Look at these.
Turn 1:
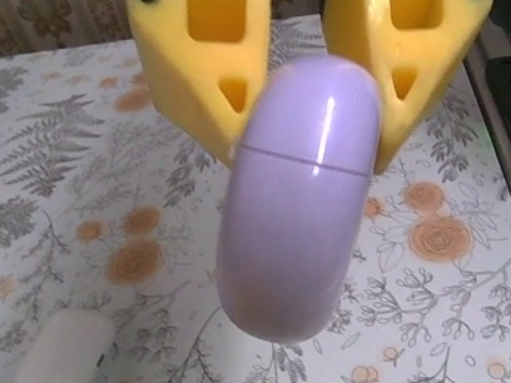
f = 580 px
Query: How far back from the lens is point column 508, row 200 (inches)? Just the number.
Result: 14.6
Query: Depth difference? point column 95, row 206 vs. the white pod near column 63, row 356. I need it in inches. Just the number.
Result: 4.9
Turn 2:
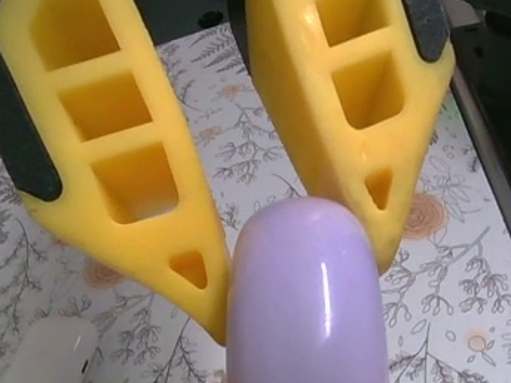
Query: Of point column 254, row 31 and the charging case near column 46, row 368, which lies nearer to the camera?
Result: point column 254, row 31
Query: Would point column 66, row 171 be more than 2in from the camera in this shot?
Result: yes
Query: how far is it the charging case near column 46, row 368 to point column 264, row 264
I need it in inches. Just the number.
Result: 12.3
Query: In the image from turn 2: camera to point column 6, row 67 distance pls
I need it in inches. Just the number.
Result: 3.3
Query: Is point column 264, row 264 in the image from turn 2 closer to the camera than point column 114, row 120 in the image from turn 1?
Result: yes
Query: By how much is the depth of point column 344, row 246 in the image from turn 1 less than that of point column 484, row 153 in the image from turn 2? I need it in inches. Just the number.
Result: 11.9
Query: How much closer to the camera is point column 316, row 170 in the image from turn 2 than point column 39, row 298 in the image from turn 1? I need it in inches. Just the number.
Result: 11.6
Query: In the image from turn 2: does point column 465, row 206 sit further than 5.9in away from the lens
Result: yes
